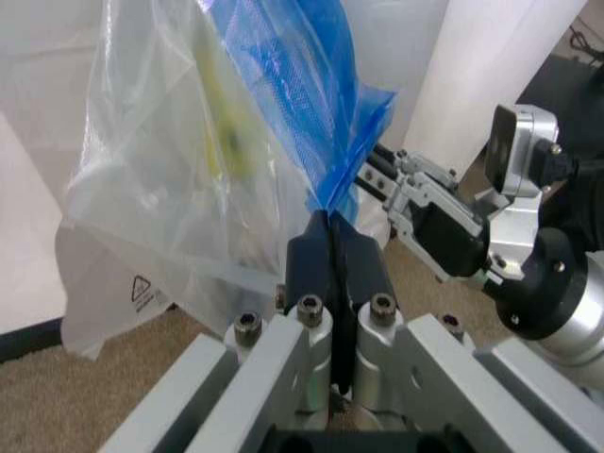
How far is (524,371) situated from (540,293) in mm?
205

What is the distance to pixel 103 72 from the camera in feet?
0.680

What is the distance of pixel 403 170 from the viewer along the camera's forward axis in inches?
9.51

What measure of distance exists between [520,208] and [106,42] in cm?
29.6

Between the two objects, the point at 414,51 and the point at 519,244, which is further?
the point at 414,51

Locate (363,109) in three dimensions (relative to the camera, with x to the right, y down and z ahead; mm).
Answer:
(29, -41, 140)

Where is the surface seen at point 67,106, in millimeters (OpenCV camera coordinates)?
(-164, -64, 212)

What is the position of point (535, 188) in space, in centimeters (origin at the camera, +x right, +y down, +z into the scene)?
(16.1, -2.0, 20.9)

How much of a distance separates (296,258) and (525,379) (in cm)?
6.8

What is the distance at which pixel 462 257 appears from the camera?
22.1cm

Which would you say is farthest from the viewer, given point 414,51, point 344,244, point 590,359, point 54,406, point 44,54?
point 54,406

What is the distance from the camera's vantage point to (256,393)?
6.2 cm

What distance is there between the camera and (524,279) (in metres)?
0.224

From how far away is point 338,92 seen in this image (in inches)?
5.45

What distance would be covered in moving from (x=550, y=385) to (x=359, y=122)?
0.332 ft

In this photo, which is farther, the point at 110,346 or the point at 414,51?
the point at 110,346

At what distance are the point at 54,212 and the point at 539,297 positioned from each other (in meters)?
0.437

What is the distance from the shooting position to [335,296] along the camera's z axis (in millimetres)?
98

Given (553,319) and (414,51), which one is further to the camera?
(414,51)

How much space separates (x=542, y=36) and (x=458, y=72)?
14.5 cm

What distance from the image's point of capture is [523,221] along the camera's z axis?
0.218 m

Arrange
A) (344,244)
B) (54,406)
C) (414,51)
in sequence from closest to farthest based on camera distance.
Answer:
(344,244) → (414,51) → (54,406)

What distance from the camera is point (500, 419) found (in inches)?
2.16
